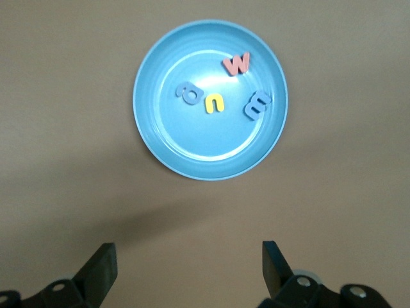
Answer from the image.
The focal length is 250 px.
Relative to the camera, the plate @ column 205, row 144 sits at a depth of 33.8 centimetres.
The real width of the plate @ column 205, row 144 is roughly 19.7 centimetres.
